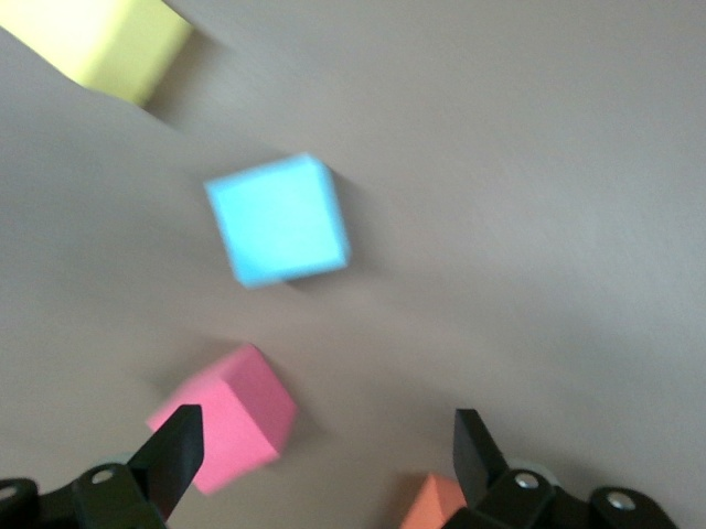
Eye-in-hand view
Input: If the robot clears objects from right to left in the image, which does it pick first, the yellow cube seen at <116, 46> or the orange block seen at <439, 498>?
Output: the orange block
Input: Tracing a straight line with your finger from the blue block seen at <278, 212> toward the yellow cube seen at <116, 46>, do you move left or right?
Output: left
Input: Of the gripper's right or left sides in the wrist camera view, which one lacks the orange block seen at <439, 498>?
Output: left
